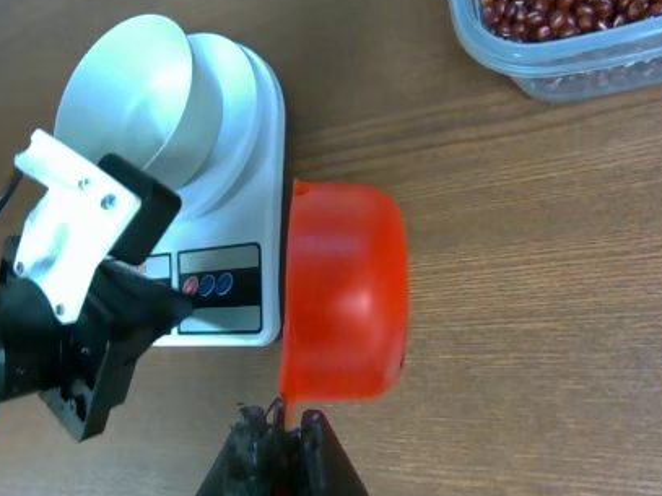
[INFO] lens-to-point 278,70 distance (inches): 15.0
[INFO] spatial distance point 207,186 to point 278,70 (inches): 4.3
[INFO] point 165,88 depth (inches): 14.5
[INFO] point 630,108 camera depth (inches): 10.7
